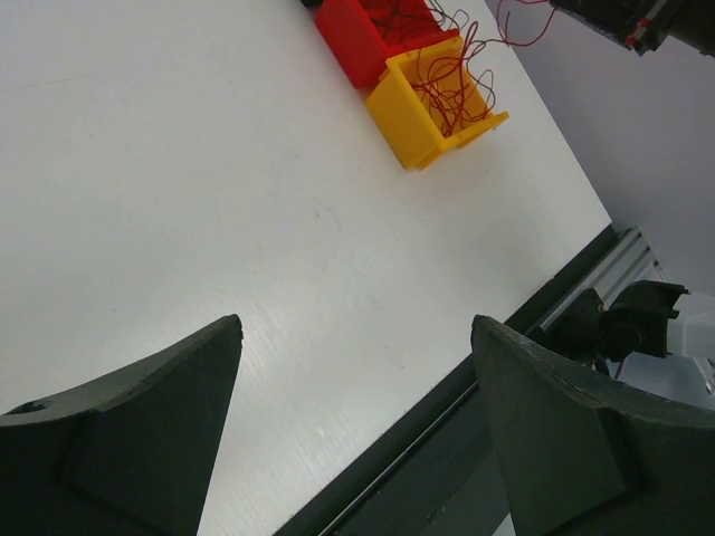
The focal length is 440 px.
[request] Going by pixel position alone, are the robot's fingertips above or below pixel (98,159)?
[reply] Below
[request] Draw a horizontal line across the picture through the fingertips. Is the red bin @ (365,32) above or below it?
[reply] Above
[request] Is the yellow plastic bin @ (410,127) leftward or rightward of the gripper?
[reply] Right
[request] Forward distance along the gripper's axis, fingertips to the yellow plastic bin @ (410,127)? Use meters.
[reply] 0.373 m
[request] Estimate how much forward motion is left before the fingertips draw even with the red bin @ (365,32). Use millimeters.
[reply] 434 mm
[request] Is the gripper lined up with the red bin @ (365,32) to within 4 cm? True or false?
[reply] False
